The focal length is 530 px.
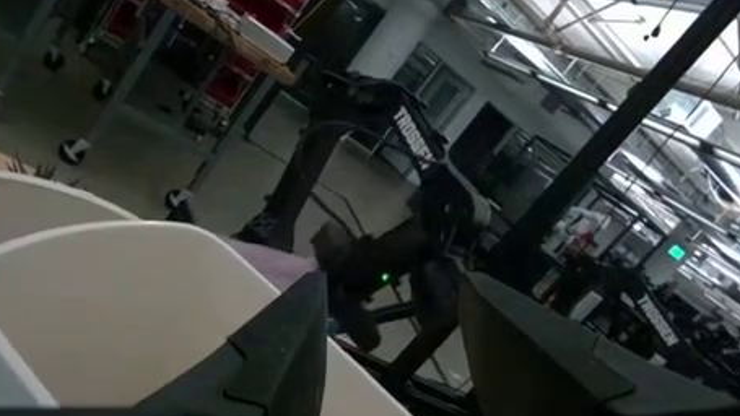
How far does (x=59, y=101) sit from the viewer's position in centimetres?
290.2

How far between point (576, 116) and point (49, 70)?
468.3 cm

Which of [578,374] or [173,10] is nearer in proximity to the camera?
[578,374]

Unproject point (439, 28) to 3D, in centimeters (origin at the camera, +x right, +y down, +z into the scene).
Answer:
(71.2, -184.5, 541.3)

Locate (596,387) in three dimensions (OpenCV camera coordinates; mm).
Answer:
(26, 21, 62)

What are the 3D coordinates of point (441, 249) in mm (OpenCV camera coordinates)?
(83, 48, 621)

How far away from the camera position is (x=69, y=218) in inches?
18.31

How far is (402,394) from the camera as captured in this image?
3.167ft

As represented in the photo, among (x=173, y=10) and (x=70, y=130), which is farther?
(x=70, y=130)

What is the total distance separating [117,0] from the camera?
10.994 feet

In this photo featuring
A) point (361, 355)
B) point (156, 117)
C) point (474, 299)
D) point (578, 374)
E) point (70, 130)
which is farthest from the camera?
point (156, 117)

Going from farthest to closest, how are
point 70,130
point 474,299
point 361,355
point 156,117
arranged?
1. point 156,117
2. point 70,130
3. point 361,355
4. point 474,299

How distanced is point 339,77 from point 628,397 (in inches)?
27.70

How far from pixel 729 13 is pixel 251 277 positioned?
0.809m

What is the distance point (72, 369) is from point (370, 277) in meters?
0.405

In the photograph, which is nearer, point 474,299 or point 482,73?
point 474,299

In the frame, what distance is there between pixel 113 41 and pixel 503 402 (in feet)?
12.893

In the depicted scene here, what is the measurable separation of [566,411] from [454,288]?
0.560 meters

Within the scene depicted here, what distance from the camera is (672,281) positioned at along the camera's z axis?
16.878 feet

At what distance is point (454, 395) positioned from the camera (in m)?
1.073

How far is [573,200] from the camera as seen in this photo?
86.3cm

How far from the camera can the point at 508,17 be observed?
534.3 cm

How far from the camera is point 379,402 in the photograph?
31.0cm
